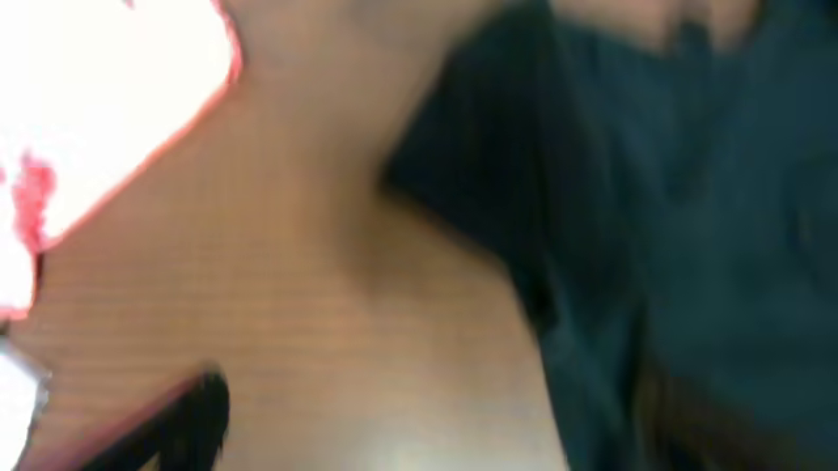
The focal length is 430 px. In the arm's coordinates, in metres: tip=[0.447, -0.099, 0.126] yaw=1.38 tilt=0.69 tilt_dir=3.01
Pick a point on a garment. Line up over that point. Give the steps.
Garment: at (626, 165)
Going straight down, the gripper lands at: (433, 357)
Gap right in the picture ~ 0.109 m
Gap up in the picture ~ 0.105 m
Picture right, in the arm's axes = (cos(yaw), sin(yaw)) = (cos(1.38), sin(1.38)) = (0.190, 0.982)
Picture up, in the arm's axes = (-sin(yaw), cos(yaw)) = (-0.982, 0.190)
Move = gap right * picture right + gap up * picture up = 0.109 * (0.190, 0.982) + 0.105 * (-0.982, 0.190) = (-0.082, 0.127) m
Goal = tip + move = (0.447, -0.099) + (-0.082, 0.127) = (0.365, 0.028) m
Distance to move = sqrt((-0.082)**2 + 0.127**2) = 0.151 m
Lined up to begin with (within 0.02 m)? 0.151 >= 0.02, so no
